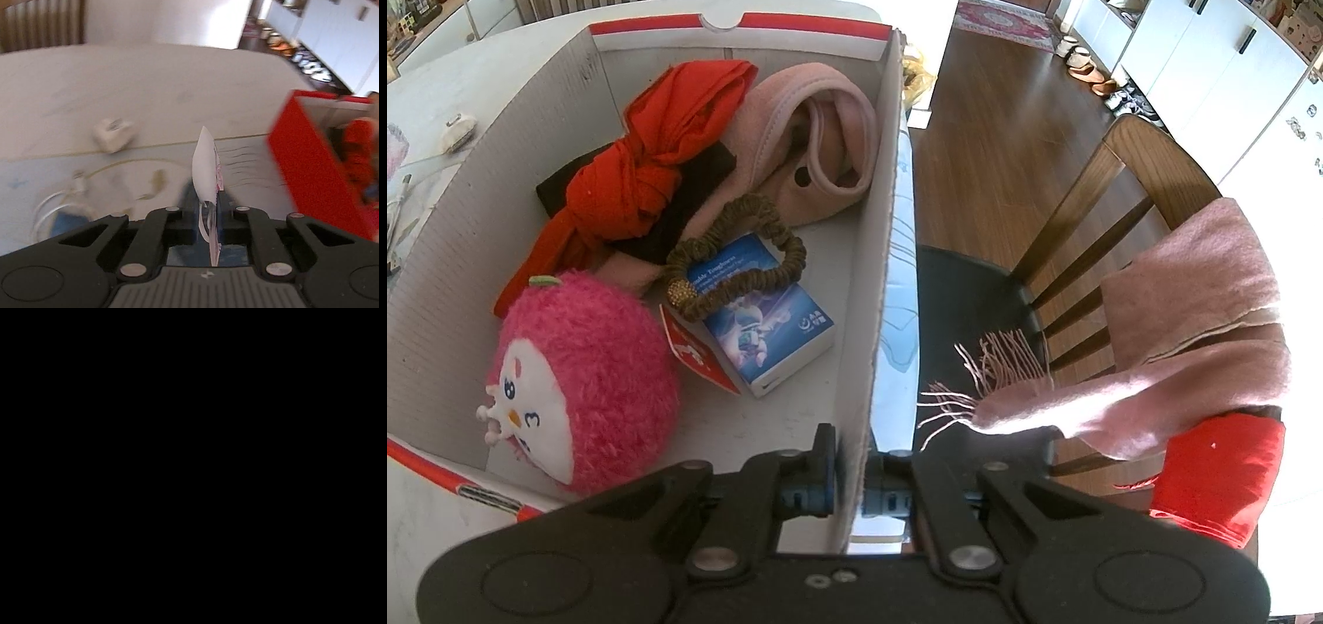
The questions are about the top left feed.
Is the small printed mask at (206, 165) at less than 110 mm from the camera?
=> no
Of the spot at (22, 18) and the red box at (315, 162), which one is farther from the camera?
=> The spot at (22, 18) is more distant.
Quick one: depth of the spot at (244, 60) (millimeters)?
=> Its depth is about 558 mm.
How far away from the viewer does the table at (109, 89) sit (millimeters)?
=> Close to 411 mm.
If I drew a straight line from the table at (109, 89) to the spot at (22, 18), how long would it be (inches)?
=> It's about 34.6 in.
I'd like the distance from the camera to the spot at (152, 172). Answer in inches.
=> The camera is 12.8 in from the spot at (152, 172).
